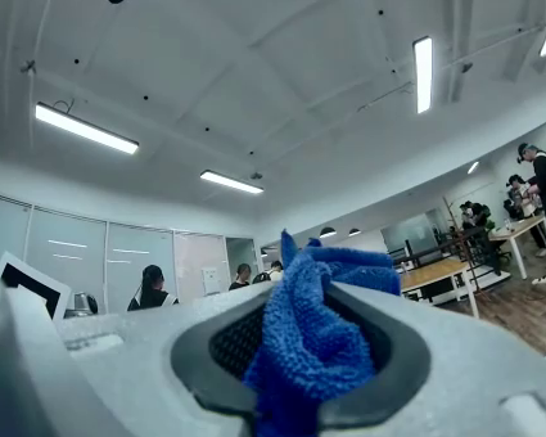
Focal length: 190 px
Question: Which object, the point at (x=346, y=108) or the point at (x=251, y=18), has more distance to the camera?
Answer: point at (x=346, y=108)

Question: Which object, the point at (x=163, y=217) or the point at (x=308, y=165), has more distance to the camera?
Answer: point at (x=308, y=165)

Question: Which object, the point at (x=382, y=48) or the point at (x=292, y=140), has more distance to the camera?
Answer: point at (x=292, y=140)

Question: Depth of the point at (x=365, y=194) from the viewer in centimeters?
Answer: 349

Question: Please give distance of the point at (x=251, y=18) from the point at (x=365, y=194). Measure in centimeters.
Answer: 340

Question: Judging from the image, how far is the point at (x=308, y=165) from the point at (x=382, y=48) in centimeters?
Answer: 285

Question: So how far is the point at (x=346, y=108) from the point at (x=163, y=217) in centimeters?
Answer: 370

